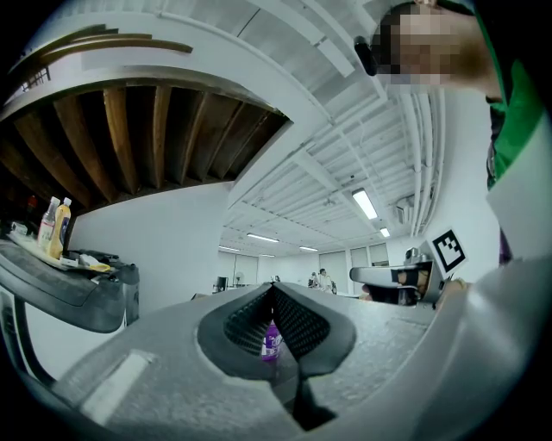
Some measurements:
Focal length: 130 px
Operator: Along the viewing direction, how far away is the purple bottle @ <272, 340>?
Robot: 0.405 m
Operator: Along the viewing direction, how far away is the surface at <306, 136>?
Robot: 1.121 m
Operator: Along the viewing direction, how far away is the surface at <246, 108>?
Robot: 0.902 m
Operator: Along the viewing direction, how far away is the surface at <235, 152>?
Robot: 1.340 m
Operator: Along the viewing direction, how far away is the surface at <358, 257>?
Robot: 5.059 m
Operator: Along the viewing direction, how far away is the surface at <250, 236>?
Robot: 4.580 m
